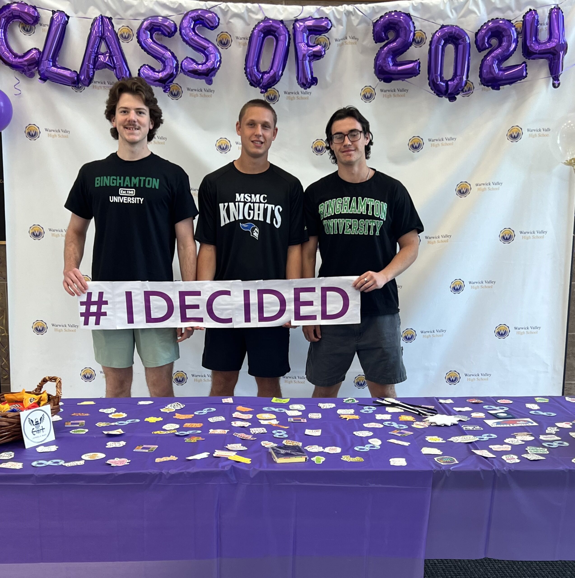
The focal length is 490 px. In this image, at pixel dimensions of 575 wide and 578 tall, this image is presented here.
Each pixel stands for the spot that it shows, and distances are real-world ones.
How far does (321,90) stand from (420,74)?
2.05ft

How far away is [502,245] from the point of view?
10.4ft

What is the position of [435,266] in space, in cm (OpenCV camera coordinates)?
(96, -15, 318)

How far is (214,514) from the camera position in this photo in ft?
4.01

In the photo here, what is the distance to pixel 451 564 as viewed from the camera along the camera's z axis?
74.9 inches

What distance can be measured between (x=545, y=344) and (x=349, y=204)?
1.83 metres

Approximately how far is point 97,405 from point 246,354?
4.82ft

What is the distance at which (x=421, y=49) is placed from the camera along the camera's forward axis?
3055 mm

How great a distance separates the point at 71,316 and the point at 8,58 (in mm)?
1586

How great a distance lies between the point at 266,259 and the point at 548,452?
4.95 feet

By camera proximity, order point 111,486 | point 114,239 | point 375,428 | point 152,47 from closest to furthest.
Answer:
point 111,486, point 375,428, point 114,239, point 152,47

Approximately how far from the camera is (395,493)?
4.00 ft

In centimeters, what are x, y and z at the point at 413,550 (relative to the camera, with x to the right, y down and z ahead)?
(32, 66, 123)

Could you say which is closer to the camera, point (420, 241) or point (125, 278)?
point (125, 278)

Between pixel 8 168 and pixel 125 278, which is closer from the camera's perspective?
pixel 125 278

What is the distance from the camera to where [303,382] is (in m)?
3.33

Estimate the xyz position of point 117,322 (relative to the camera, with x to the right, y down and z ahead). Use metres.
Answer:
(-0.83, 0.16, 2.40)

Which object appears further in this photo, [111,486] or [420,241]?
[420,241]

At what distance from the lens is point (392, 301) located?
2.50m

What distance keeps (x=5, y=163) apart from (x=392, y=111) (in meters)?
2.45

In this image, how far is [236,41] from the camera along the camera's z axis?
119 inches

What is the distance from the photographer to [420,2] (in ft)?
9.78

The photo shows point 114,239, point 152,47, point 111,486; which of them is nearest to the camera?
point 111,486
